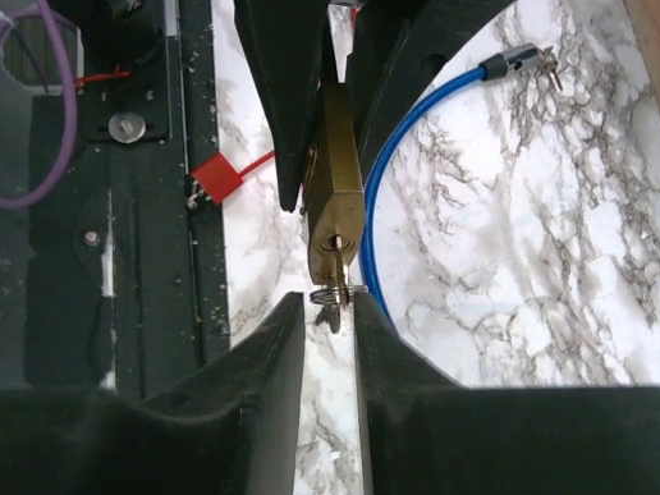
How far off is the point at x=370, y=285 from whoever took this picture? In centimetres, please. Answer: 42.2 centimetres
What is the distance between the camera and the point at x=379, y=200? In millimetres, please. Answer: 453 millimetres
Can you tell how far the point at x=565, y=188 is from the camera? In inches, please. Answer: 18.9 inches
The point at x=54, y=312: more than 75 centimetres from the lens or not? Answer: no
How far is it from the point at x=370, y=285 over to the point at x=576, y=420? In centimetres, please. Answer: 39.1 centimetres
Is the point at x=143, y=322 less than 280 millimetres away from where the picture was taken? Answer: no
